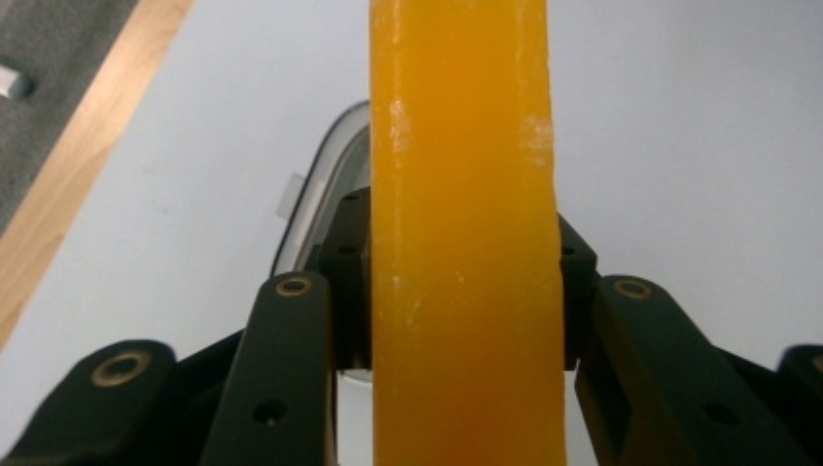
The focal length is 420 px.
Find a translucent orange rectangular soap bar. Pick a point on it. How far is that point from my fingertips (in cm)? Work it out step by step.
Where the fingertips would meet: pixel (430, 214), depth ≈ 10.8 cm
Translucent orange rectangular soap bar: pixel (466, 286), depth ≈ 7.4 cm
Forward = object depth − fingertip depth = 7.4 − 10.8 = -3.4 cm
Right of the fingertips ≈ 0.5 cm
Down from the fingertips ≈ 1.4 cm
Straight-line distance = √(forward² + right² + down²) = √((-3.4)² + 0.5² + 1.4²) = 3.7 cm
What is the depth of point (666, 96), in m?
0.240
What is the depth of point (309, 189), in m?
0.189
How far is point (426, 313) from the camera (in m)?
0.073
